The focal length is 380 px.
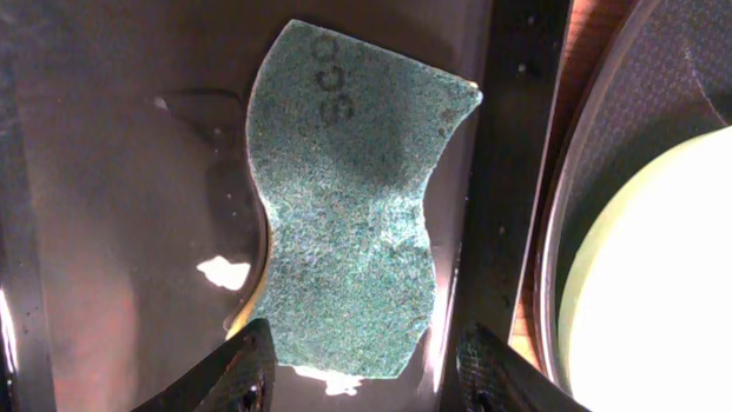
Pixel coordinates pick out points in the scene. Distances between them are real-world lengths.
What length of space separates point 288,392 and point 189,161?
0.107 meters

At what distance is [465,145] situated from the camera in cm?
15.5

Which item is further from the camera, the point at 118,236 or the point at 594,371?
the point at 594,371

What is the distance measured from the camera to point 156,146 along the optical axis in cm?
13.2

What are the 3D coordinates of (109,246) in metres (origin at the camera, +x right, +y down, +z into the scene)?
(-0.092, 0.015, 0.136)

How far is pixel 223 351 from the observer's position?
0.242 feet

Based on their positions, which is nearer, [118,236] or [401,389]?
[118,236]

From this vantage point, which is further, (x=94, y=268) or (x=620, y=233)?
(x=620, y=233)

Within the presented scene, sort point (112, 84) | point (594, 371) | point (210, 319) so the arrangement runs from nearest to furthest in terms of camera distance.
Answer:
1. point (112, 84)
2. point (210, 319)
3. point (594, 371)

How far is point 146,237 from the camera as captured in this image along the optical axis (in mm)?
138

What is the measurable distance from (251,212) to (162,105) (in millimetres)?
48

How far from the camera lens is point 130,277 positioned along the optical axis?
140mm

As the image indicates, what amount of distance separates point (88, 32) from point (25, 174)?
0.051 meters

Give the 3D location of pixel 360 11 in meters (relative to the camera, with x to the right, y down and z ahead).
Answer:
(-0.002, -0.070, 0.137)

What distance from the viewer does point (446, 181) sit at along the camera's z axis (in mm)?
158

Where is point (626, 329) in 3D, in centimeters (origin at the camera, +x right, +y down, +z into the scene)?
(13.3, 6.3, 19.4)

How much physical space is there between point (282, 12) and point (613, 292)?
0.195m

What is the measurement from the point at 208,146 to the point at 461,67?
10.0 centimetres

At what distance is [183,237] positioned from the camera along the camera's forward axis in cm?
14.1

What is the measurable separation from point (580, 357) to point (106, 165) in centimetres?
22.3

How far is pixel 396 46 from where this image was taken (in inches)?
5.59

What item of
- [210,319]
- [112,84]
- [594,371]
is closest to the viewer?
[112,84]

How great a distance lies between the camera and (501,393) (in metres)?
0.068
